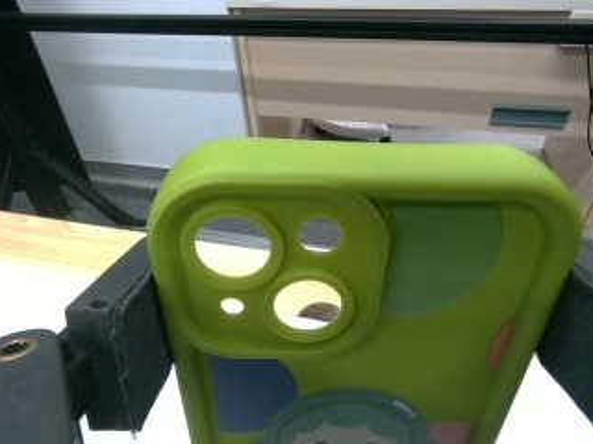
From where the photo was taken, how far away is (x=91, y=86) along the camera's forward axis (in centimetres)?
155.7

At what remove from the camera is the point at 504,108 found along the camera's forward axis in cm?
119.3

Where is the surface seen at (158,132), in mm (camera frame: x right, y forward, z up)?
(-540, 1602, 353)

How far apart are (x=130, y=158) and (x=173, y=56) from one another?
54.1 cm

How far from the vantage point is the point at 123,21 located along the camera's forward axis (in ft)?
3.357

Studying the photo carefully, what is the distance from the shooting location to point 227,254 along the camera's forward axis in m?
0.464

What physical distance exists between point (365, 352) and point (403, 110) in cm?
132.2

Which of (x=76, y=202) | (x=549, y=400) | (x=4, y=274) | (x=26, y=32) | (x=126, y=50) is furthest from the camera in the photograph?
(x=76, y=202)

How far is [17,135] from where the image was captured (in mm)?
1373

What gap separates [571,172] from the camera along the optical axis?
1.446 m

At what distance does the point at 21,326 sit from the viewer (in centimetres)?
38.0

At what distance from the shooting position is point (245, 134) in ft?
4.880

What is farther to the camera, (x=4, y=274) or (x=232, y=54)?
(x=232, y=54)

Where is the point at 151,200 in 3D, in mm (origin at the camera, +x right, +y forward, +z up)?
(-594, 1675, 87)

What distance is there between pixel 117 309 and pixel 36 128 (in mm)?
1632

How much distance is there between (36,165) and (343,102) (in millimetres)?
1102

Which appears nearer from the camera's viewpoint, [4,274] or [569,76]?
[4,274]
